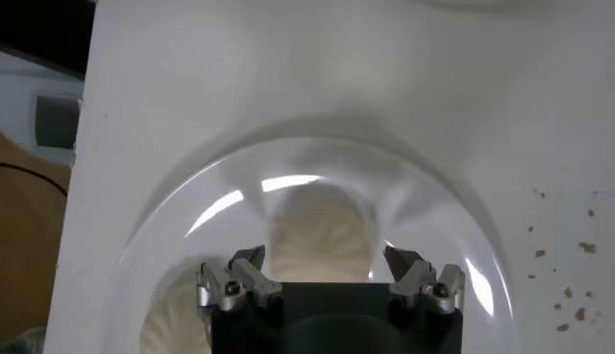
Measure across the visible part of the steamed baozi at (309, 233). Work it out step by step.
Actual size: about 8.0 cm
Opposite edges: (274, 233), (372, 233)
Apparent size = 372 - 274 = 98 px
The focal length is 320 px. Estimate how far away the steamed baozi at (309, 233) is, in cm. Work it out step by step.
Depth = focal length * actual size / apparent size = 320 * 8.0 / 98 = 26.1 cm
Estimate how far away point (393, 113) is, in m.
0.27
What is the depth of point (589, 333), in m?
0.26
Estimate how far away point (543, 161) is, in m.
0.27
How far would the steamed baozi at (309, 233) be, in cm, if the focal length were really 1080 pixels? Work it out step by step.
Depth = focal length * actual size / apparent size = 1080 * 8.0 / 98 = 88.2 cm
